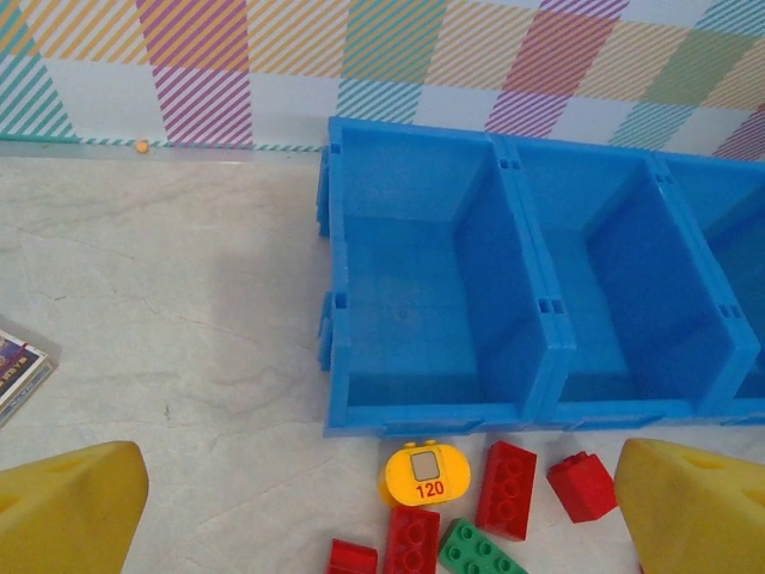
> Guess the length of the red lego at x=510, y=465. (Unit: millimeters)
64 mm
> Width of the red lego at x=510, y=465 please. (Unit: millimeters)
38 mm
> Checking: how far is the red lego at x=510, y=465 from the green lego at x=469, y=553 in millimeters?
71 mm
